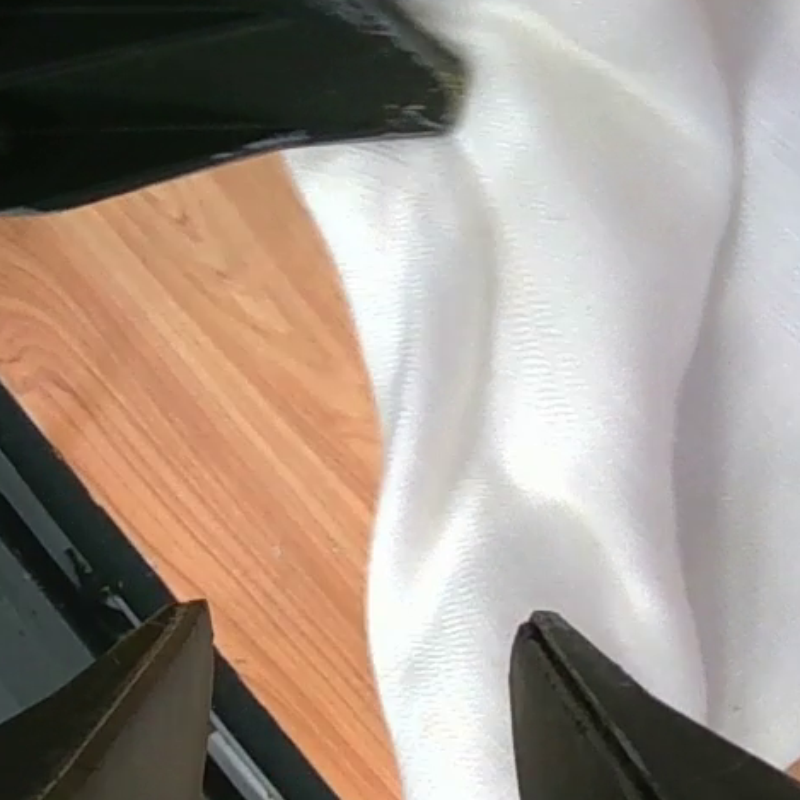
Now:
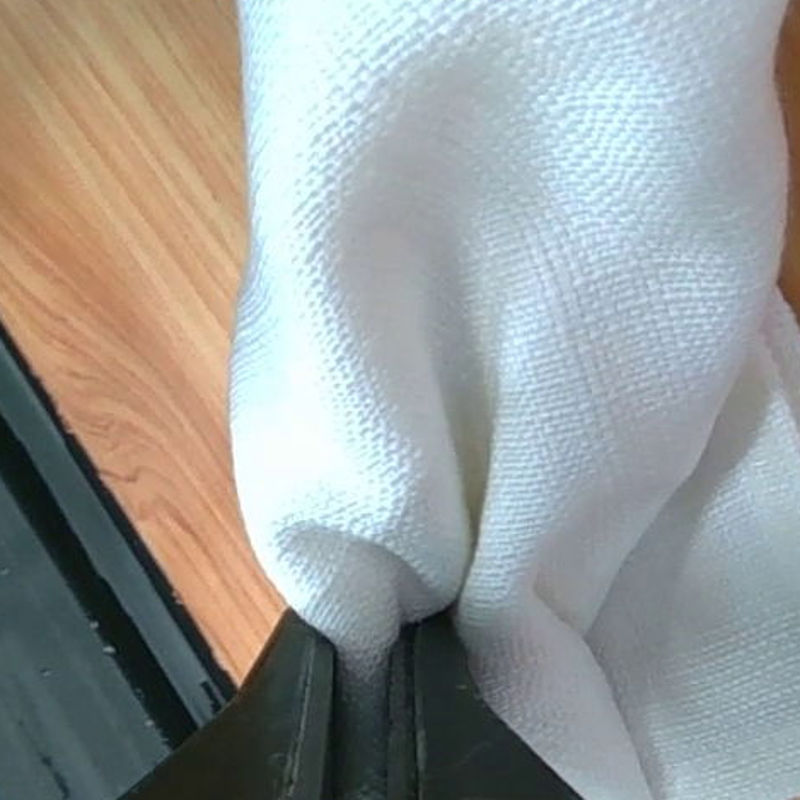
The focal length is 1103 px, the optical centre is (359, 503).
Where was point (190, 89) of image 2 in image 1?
hidden
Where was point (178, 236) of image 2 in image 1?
hidden
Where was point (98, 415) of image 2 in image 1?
out of view
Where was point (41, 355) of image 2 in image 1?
out of view
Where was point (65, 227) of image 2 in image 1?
out of view
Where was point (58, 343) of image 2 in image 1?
out of view
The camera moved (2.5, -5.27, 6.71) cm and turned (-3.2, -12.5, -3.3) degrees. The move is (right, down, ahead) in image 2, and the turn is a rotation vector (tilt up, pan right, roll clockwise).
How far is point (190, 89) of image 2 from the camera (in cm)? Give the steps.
Same point in image 1: hidden, so can't triangulate
Estimated depth ≈ 17.8 cm
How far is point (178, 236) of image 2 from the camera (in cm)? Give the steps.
Same point in image 1: hidden, so can't triangulate
Estimated depth ≈ 19.3 cm
